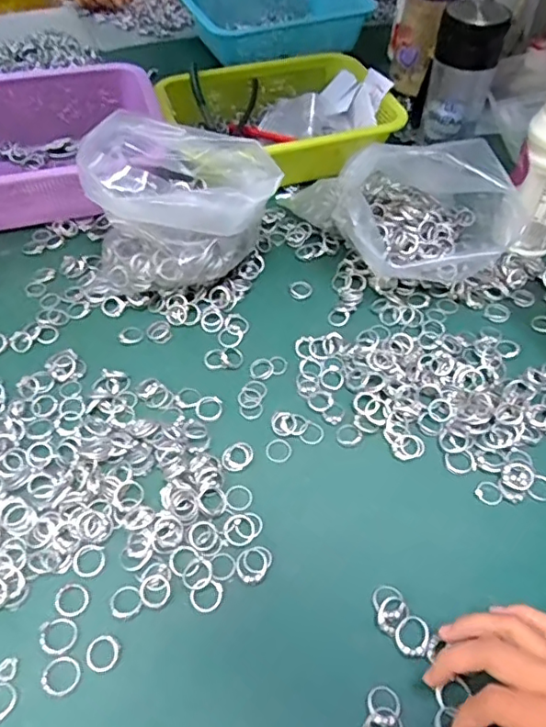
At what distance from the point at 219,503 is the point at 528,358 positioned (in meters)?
0.307

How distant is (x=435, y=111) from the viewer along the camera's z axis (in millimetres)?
624

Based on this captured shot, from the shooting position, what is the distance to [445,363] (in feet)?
1.619

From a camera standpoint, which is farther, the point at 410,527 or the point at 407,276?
the point at 407,276

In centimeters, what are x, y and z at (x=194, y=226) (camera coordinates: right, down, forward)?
(-6.7, -11.7, 47.5)

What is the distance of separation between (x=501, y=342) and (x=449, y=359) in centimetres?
6.1

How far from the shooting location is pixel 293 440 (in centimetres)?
45.1

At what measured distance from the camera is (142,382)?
18.95 inches

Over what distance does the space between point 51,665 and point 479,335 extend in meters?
0.432

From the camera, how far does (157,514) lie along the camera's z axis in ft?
1.322

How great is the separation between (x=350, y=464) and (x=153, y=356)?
20.1 cm

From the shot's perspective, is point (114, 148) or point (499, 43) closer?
point (114, 148)

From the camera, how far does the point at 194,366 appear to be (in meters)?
0.497

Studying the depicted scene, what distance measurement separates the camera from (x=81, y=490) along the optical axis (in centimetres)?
41.1

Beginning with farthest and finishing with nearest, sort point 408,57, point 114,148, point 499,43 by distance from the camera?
point 408,57 → point 499,43 → point 114,148

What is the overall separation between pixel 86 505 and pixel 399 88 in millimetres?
732

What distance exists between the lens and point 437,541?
402 mm

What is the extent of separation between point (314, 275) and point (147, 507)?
28.8 centimetres

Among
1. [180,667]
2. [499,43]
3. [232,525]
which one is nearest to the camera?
[180,667]

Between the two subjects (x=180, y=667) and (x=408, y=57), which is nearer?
(x=180, y=667)

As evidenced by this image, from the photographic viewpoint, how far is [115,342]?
1.686 feet

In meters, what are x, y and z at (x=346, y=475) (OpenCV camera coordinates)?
(0.057, 0.087, 0.433)

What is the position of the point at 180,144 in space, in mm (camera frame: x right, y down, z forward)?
(-84, -199, 505)
